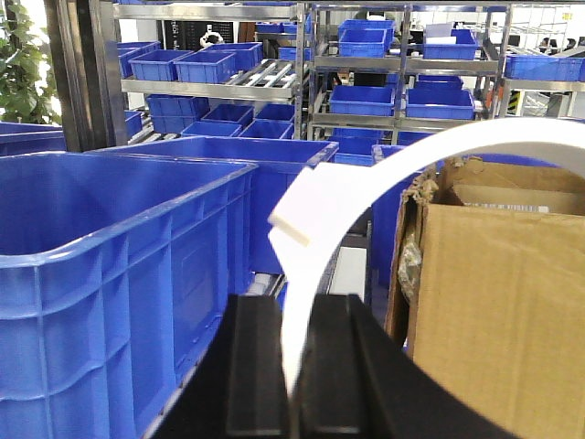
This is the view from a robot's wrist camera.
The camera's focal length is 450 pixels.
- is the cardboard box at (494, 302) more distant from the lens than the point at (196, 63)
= No
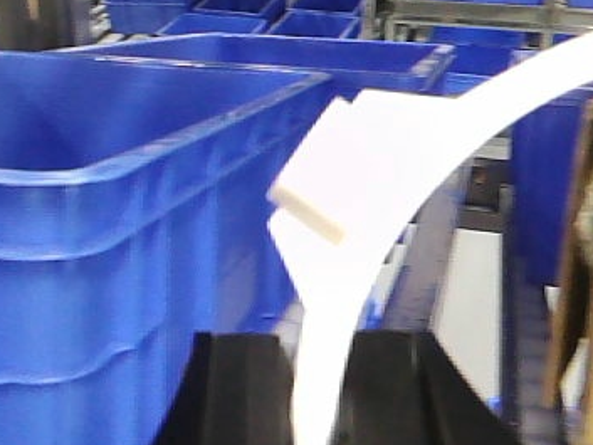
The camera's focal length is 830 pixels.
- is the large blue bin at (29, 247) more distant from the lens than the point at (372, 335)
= Yes
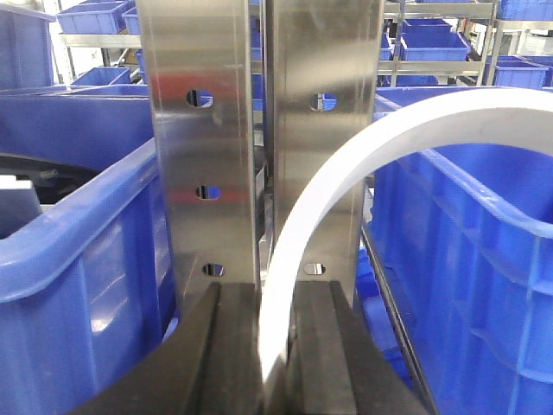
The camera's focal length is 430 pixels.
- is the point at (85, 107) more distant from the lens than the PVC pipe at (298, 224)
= Yes
